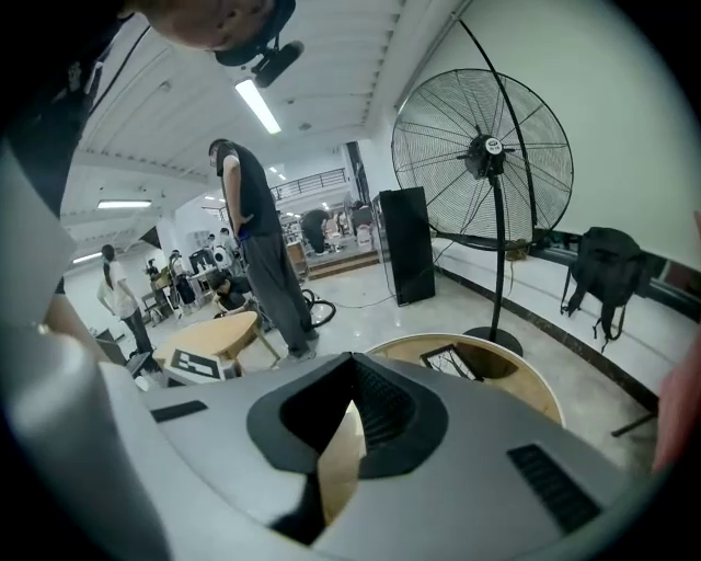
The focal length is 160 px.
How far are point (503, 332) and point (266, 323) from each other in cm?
212.8

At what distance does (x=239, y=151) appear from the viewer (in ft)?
2.429

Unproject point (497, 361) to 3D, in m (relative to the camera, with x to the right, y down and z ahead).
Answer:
(0.422, 0.254, 0.364)

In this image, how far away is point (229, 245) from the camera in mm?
2762

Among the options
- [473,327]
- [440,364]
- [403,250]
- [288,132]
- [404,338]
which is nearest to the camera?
[440,364]

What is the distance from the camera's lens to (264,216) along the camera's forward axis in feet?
3.034

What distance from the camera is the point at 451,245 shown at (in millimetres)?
1687

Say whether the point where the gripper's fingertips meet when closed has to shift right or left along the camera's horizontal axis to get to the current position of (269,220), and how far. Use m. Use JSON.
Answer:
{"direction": "left", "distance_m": 0.522}

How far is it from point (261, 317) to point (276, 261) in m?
1.013

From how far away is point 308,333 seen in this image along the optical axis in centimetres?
139.8

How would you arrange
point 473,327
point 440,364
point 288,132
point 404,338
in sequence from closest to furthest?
point 440,364, point 404,338, point 473,327, point 288,132

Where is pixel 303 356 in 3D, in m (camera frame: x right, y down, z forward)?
(-0.380, 0.621, 1.156)

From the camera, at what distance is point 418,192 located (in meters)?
1.271

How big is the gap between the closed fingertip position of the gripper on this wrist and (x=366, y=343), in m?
1.226

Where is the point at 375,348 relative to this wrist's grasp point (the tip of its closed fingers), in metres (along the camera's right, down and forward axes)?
(0.081, 0.210, 0.450)

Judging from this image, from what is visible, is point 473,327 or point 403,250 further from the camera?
point 403,250

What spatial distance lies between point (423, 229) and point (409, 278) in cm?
46.6

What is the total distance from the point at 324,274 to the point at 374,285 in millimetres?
1287

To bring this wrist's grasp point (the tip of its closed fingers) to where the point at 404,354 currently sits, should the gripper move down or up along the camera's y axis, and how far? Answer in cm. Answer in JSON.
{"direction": "down", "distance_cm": 22.6}

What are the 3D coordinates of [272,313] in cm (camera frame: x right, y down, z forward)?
(-54.2, 26.0, 102.0)

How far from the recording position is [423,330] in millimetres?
1199

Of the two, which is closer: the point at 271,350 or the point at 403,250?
the point at 271,350

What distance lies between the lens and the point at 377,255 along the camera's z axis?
10.790ft

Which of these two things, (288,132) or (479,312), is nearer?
(479,312)

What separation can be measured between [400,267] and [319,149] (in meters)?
3.269

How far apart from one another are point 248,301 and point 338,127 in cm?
364.4

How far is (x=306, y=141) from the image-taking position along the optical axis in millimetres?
2857
